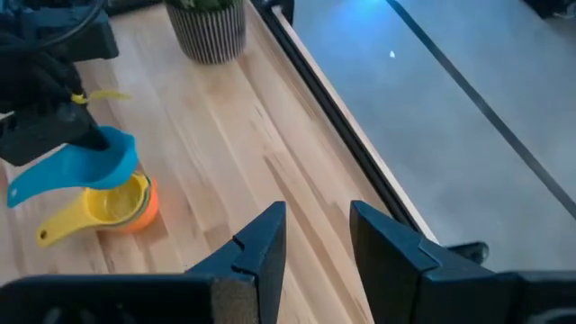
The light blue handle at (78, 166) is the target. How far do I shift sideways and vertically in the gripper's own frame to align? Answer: 23.7 centimeters left; 5.5 centimeters down
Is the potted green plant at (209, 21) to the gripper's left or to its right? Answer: left
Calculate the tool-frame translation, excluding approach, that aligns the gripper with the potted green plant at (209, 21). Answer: 14.5 centimeters left; 10.5 centimeters up
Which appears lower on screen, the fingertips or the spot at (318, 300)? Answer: the spot at (318, 300)
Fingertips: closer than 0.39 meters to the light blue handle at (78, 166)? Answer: yes
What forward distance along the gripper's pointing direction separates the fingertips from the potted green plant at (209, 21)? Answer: 41.0 centimeters
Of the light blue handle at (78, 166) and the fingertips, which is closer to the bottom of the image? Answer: the fingertips
